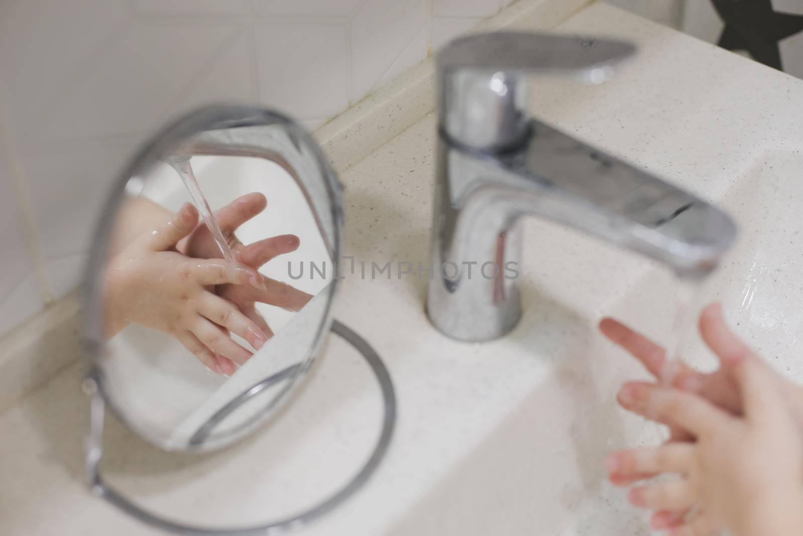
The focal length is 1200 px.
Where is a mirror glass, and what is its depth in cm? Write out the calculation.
Pixel: (212, 276)
Opposite edges: (166, 449), (258, 112)
Apparent size = √((258 - 166)² + (449 - 112)²) = 349 px
Physical size ≈ 16.3 cm
Distance from the camera = focal length × physical size / apparent size = 1200 × 16.3 / 349 = 56.0 cm
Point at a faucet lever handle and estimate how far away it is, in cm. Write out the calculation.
Pixel: (503, 83)
Opposite edges: (438, 108), (628, 42)
Apparent size = √((628 - 438)² + (108 - 42)²) = 201 px
Physical size ≈ 8.5 cm
Distance from the camera = focal length × physical size / apparent size = 1200 × 8.5 / 201 = 50.7 cm
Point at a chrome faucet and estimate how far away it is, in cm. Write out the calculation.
Pixel: (538, 182)
Opposite edges: (437, 68), (702, 276)
Apparent size = √((702 - 437)² + (276 - 68)²) = 337 px
Physical size ≈ 14.5 cm
Distance from the camera = focal length × physical size / apparent size = 1200 × 14.5 / 337 = 51.6 cm
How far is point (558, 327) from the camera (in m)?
0.600
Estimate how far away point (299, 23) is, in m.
0.618
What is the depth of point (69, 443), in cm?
55.6
